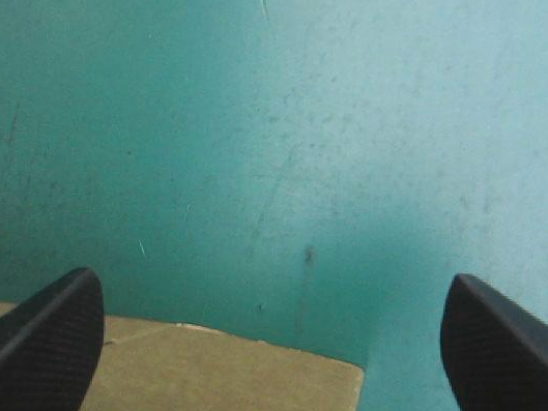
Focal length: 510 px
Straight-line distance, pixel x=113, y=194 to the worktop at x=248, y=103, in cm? 9.5
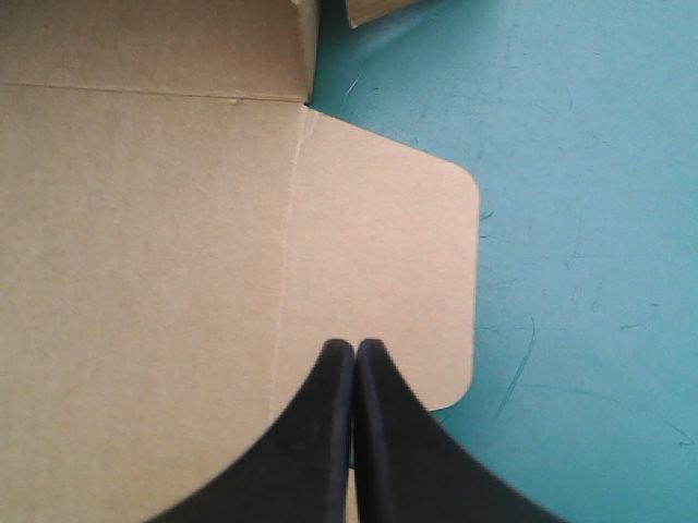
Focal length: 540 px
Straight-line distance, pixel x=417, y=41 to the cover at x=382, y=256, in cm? 12.5
